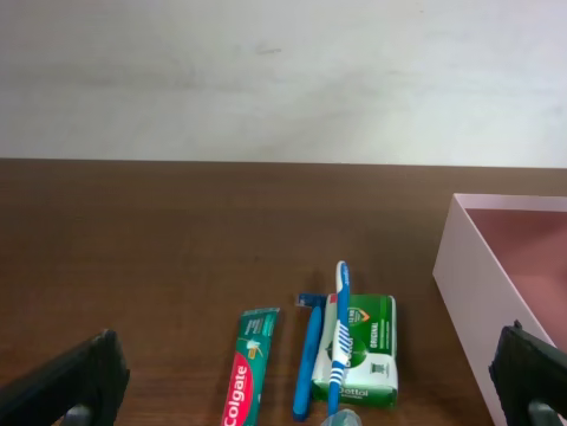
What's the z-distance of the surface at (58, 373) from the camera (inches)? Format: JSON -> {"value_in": 3.0}
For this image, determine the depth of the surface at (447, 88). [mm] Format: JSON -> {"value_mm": 555}
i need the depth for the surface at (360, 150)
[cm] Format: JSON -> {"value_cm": 61.1}
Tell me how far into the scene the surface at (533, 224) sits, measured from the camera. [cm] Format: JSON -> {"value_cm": 33.4}
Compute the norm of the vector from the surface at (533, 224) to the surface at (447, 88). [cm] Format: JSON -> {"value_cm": 29.6}
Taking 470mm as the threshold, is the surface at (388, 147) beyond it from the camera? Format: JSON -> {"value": true}
